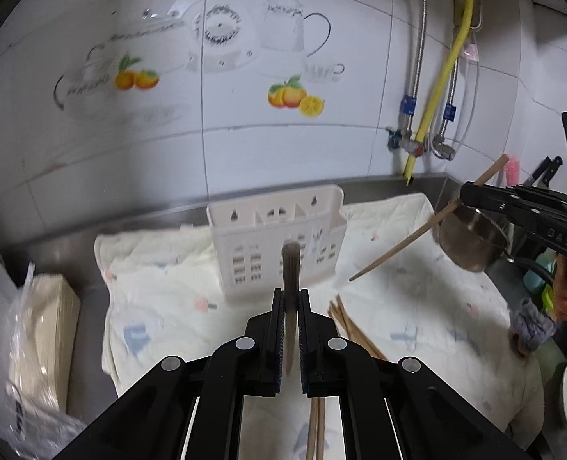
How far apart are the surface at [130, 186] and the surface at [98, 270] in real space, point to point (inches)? 6.5
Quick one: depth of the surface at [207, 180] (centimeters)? 37.1
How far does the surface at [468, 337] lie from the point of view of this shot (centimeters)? 28.6
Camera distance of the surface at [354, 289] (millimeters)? 383
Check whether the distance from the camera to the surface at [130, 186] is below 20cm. No.
